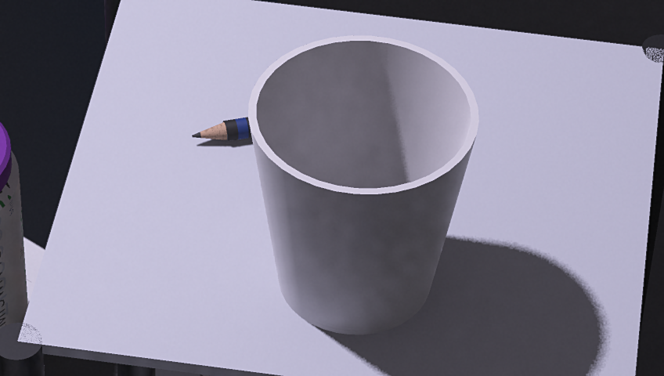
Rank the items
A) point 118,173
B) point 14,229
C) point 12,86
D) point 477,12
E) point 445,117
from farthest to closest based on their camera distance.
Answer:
point 12,86 → point 477,12 → point 14,229 → point 118,173 → point 445,117

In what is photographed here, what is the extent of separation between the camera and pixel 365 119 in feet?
3.534

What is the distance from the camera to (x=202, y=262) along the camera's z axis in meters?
1.094

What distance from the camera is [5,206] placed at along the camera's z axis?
1.368m

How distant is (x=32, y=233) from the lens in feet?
8.713

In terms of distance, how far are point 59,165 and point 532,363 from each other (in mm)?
1698

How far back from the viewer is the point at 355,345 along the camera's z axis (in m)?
1.065

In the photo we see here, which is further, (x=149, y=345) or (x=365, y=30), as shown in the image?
(x=365, y=30)

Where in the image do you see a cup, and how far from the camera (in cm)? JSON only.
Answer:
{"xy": [360, 141], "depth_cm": 108.3}

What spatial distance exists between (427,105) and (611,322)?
0.368 feet

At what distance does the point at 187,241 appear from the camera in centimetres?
110.2

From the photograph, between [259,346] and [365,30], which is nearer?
[259,346]

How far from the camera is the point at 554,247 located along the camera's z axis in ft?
3.629

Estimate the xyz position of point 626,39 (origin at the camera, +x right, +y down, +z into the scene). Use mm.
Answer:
(164, -83, 1542)

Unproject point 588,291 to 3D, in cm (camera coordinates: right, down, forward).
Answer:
(10.1, 4.1, 108.9)

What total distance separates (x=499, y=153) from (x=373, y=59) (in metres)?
0.105

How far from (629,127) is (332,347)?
178mm

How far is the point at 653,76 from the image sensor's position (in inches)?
46.44
